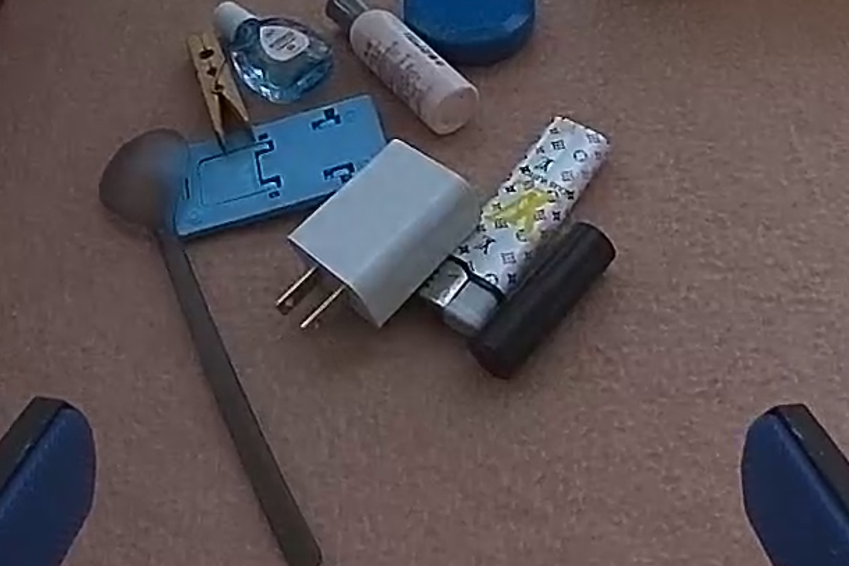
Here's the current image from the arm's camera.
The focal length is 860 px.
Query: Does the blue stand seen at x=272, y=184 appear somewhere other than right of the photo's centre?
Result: Yes.
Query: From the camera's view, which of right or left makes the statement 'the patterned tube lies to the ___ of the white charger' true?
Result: Right.
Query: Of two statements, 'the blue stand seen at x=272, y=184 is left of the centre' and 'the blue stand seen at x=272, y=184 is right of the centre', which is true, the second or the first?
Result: The first.
